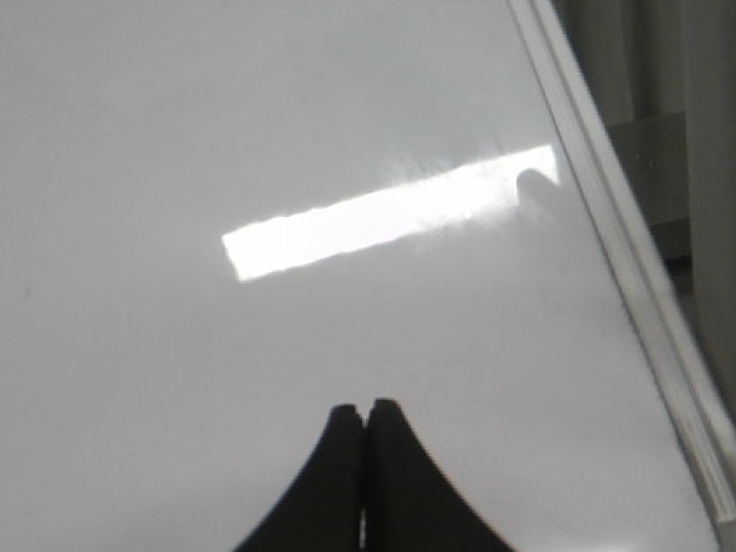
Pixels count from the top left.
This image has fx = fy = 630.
[request] Nearer to camera: point [321, 131], or point [120, 433]?
[reply] Point [120, 433]
[request] For this image, determine the depth of point [634, 546]. Report lengths in m. Round it.
[reply] 0.22 m
[request] What distance separates point [513, 440] from point [527, 357] in m? Round it.
[reply] 0.03 m
[request] Camera distance of point [527, 357] in m? Round it.
[reply] 0.25 m
[request] Compared to point [513, 440], how much farther from the lens is point [360, 43] in m? Round it.
[reply] 0.09 m
[request] Depth reading at point [532, 13] in m? Round it.
[reply] 0.32 m
[request] how far is it point [532, 13] to point [120, 433]
Report lengths in m. Round it.
[reply] 0.28 m
